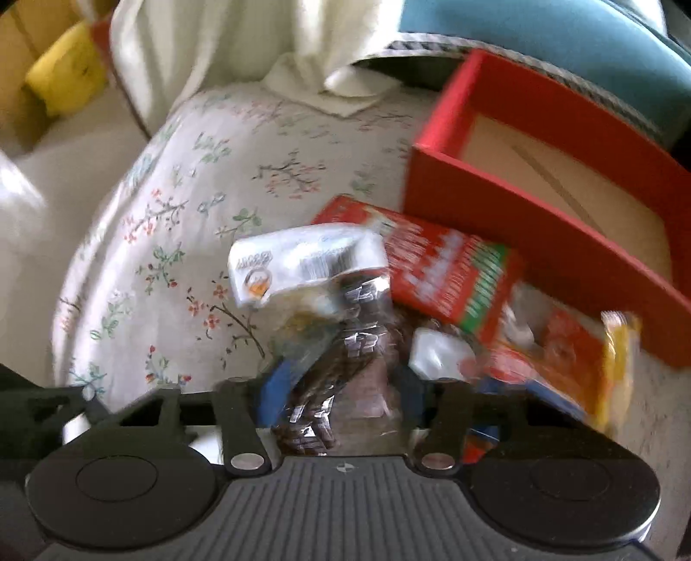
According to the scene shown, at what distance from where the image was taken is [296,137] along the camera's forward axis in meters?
0.249

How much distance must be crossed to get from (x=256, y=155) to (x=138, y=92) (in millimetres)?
254

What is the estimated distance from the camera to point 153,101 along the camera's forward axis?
31.6 centimetres

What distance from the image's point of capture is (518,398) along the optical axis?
3.09 inches

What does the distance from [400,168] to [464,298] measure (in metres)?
0.127

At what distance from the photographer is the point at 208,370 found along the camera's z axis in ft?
0.593

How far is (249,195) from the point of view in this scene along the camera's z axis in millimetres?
226

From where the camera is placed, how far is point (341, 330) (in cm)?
12.6

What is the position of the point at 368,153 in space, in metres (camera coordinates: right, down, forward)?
(0.019, -0.110, 0.240)

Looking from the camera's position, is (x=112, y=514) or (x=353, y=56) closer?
(x=112, y=514)

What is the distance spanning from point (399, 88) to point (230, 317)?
0.896 ft

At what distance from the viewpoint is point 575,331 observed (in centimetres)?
16.6

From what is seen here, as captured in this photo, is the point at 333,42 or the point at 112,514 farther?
the point at 333,42

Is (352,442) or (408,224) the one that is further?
(408,224)

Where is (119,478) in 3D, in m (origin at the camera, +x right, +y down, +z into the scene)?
(-0.042, 0.035, 0.042)

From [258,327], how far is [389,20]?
243 millimetres

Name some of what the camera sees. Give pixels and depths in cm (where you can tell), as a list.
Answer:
- red carton [445, 276]: 16.5 cm
- red box [557, 207]

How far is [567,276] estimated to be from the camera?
0.524ft
